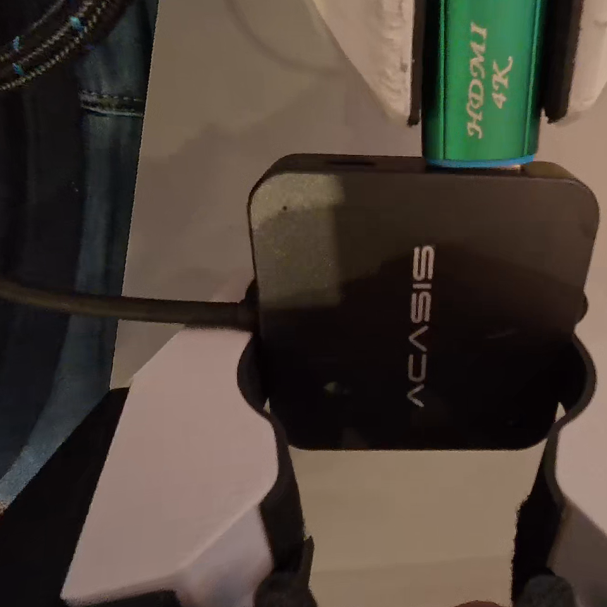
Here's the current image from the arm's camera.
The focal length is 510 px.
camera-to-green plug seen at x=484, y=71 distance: 7 centimeters.
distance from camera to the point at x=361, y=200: 9 centimeters.
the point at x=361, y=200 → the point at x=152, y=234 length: 22 centimeters.
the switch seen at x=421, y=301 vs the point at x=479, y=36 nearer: The point at x=479, y=36.
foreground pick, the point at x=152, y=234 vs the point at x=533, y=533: The point at x=533, y=533.
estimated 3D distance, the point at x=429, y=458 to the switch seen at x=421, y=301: 19 centimeters.
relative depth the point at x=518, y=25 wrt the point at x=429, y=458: -19 centimeters.
